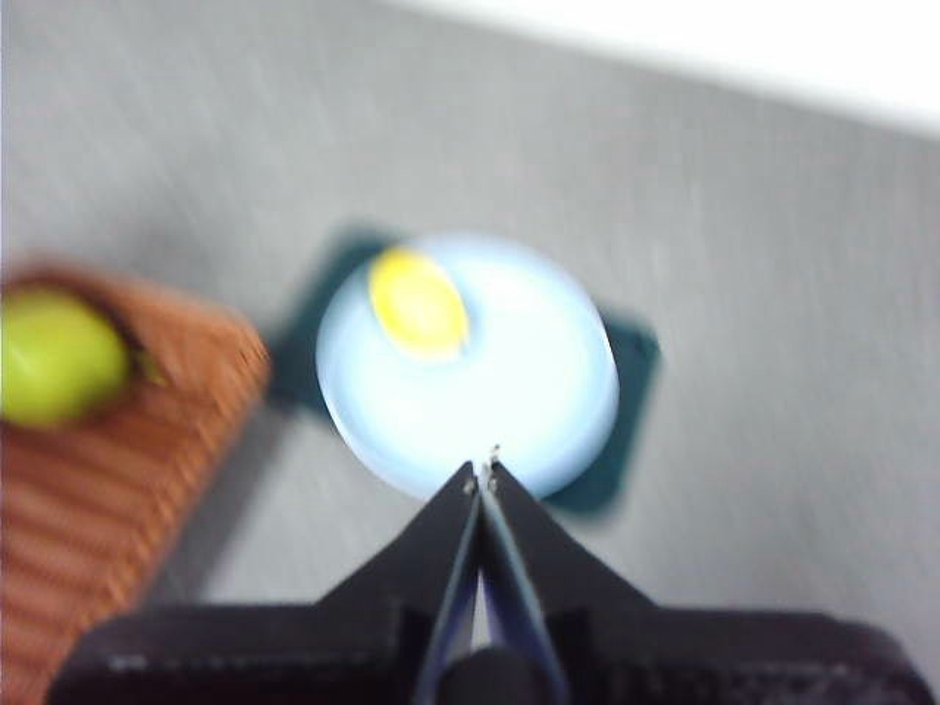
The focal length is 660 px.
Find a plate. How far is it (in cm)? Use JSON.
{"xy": [500, 381], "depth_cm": 45.9}
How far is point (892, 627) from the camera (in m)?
0.39
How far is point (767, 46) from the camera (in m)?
0.66
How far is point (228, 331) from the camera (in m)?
0.41
